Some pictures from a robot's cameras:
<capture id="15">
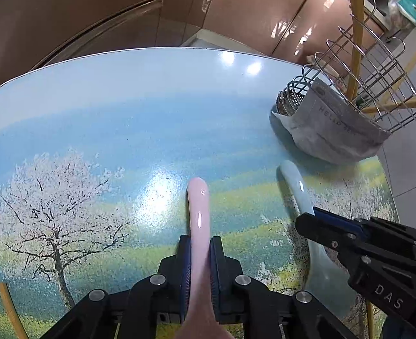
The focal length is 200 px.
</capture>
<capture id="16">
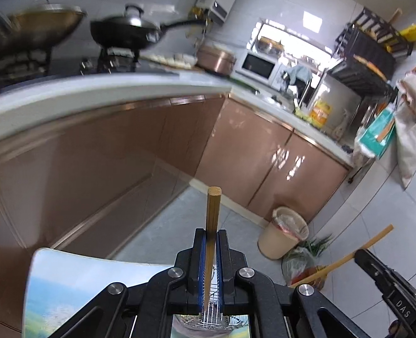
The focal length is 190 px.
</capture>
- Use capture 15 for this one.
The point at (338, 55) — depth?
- 32.4 inches
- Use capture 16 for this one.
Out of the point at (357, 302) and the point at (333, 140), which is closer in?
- the point at (357, 302)
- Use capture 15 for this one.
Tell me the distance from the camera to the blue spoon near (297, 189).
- 6.5 inches
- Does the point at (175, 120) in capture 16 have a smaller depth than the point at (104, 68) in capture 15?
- no
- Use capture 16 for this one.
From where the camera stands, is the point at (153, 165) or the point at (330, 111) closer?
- the point at (153, 165)
